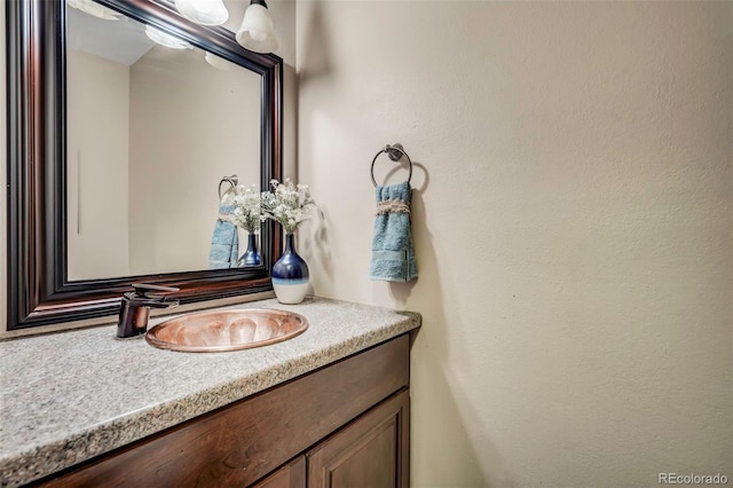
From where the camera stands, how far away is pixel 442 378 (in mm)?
1064

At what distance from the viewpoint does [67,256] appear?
86 centimetres

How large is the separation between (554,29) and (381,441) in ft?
4.07

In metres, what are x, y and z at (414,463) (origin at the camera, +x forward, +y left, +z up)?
(1.12, -0.16, -0.74)

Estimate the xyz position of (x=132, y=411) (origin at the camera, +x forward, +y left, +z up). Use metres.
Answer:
(0.48, 0.34, -0.25)

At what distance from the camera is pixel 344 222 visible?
4.21 ft

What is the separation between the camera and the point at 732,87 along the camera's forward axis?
0.69 meters

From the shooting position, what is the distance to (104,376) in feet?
1.99

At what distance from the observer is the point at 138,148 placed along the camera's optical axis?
1009 millimetres

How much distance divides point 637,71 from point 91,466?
1275 millimetres

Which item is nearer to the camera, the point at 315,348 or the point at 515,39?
the point at 315,348

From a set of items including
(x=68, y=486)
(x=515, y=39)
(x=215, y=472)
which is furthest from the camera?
(x=515, y=39)

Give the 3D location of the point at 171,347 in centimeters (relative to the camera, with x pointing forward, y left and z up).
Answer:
(74, 44, -23)

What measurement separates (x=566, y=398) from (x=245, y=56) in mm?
1538

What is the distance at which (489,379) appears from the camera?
978 millimetres

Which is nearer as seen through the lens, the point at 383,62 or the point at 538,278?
the point at 538,278

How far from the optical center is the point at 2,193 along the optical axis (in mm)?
764

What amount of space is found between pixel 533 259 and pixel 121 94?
50.2 inches

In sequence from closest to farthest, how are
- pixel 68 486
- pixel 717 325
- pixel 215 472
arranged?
1. pixel 68 486
2. pixel 215 472
3. pixel 717 325

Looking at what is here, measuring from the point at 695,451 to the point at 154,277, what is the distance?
1.47 meters

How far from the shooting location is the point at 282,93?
4.50 ft

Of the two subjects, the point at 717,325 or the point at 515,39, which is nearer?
the point at 717,325

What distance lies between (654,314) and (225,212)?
4.31 ft
